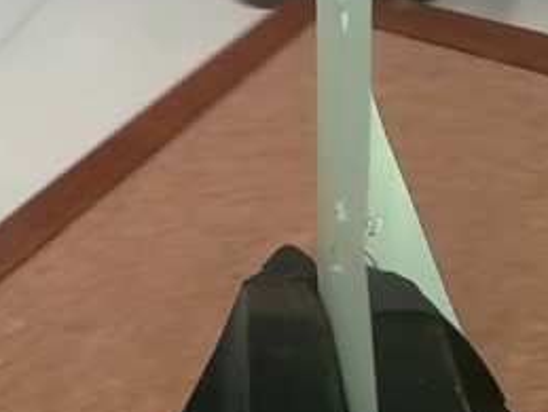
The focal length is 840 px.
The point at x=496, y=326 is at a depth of 7.5 inches.
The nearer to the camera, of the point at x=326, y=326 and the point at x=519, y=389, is the point at x=326, y=326.
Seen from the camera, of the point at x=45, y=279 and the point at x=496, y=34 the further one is the point at x=496, y=34.
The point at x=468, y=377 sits 2.8 inches from the camera.
